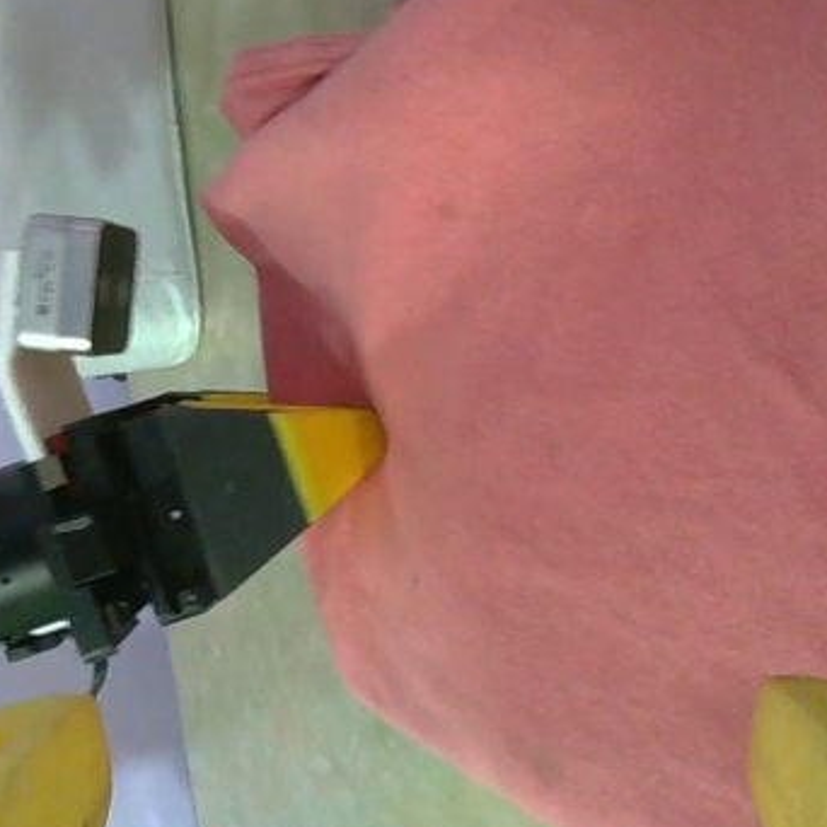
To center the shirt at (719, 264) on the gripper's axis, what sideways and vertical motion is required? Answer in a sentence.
To point right at the shirt at (719, 264), I need to shift 51 millimeters right and 19 millimeters up.
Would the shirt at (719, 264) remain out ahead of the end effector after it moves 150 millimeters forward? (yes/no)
No
